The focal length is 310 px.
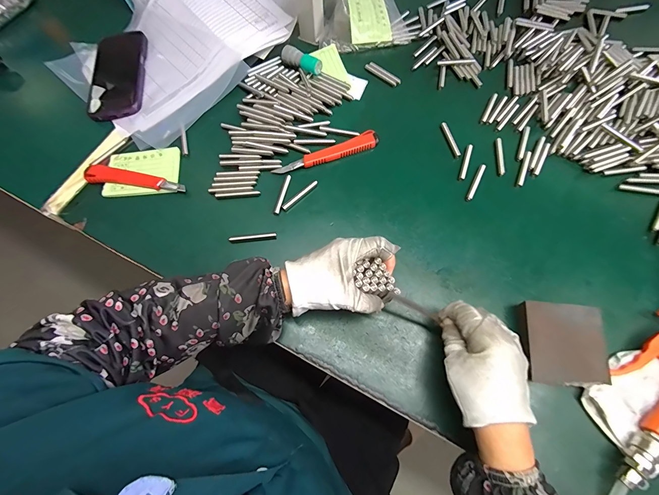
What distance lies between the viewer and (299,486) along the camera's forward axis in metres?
0.24

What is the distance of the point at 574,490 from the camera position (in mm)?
294

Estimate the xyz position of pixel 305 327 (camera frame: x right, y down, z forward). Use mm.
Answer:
(-27, 90, 350)

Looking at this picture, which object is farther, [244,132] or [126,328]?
[244,132]

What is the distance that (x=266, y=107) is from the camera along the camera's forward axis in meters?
0.44

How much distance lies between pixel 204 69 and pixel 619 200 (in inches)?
24.19

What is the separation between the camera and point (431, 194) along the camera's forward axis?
0.41 meters

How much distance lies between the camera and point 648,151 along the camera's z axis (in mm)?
417

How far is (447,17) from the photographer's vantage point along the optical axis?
0.52 metres

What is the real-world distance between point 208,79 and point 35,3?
1.441 feet

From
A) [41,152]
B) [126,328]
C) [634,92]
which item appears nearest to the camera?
[126,328]

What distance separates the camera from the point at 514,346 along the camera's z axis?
0.894 feet

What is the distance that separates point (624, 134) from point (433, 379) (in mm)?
440

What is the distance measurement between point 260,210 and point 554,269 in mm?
374

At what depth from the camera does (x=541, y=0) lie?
1.758 ft

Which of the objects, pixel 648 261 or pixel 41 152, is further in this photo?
pixel 41 152

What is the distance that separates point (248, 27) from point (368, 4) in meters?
0.20

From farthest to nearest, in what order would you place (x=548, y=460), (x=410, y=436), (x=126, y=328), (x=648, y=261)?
(x=410, y=436), (x=648, y=261), (x=548, y=460), (x=126, y=328)

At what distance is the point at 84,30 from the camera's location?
2.101 feet

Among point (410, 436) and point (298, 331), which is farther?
point (410, 436)

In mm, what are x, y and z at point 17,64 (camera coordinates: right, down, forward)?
(-601, -352, 592)

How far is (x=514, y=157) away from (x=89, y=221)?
1.891ft

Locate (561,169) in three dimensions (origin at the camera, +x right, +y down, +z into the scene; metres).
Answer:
(0.317, -0.106, 0.420)
